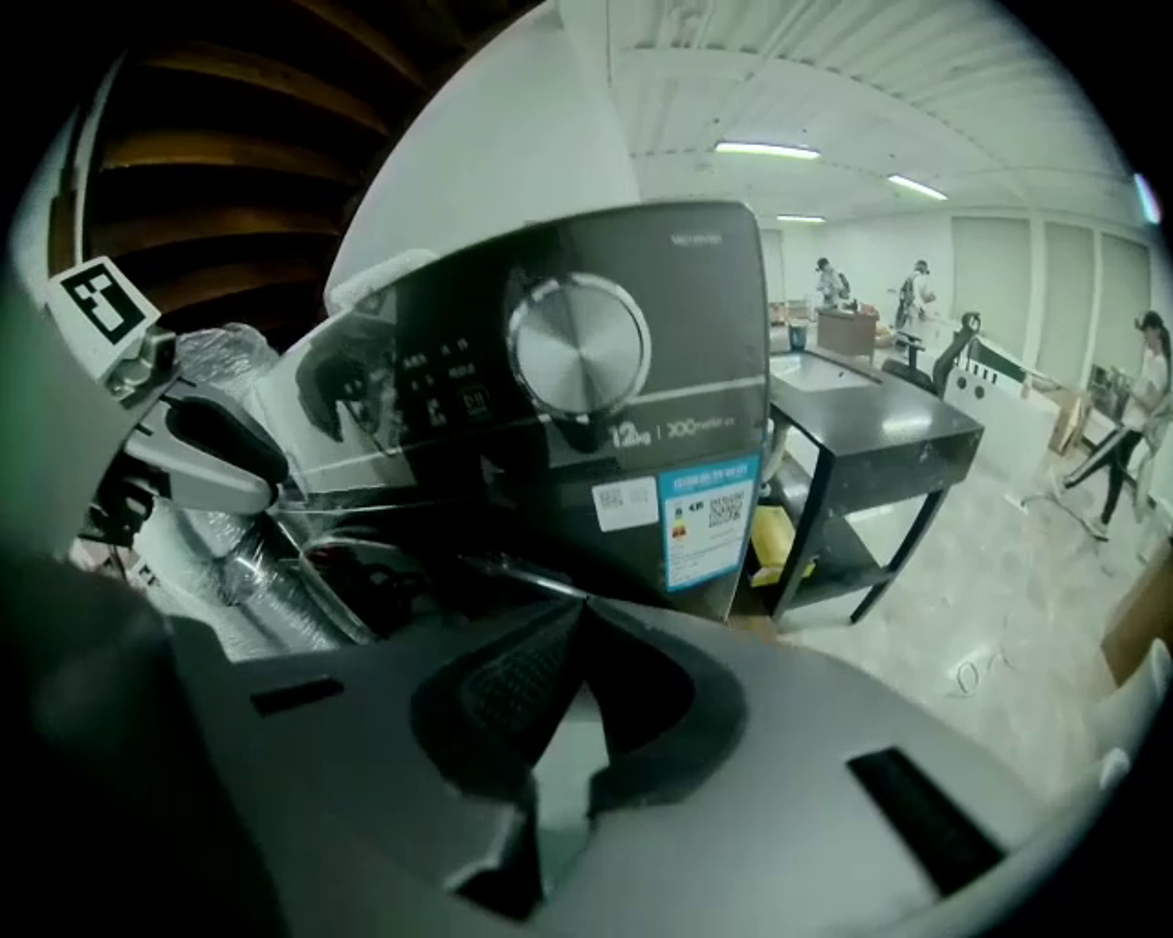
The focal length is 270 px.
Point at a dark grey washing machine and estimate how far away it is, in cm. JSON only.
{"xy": [605, 422], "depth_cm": 14.7}
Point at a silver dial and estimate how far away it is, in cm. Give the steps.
Position in the image: (578, 349)
Edges: (539, 285), (619, 406)
Size in pixels = sqrt((619 - 539)^2 + (406 - 285)^2) = 145 px
True size ≈ 6.5 cm
Distance from the camera = focal length * true size / size in pixels = 270 * 6.5 / 145 = 12.1 cm
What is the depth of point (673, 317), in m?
0.121
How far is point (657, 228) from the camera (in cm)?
10.1
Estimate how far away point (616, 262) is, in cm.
10.9
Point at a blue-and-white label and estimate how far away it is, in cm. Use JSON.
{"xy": [710, 524], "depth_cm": 18.3}
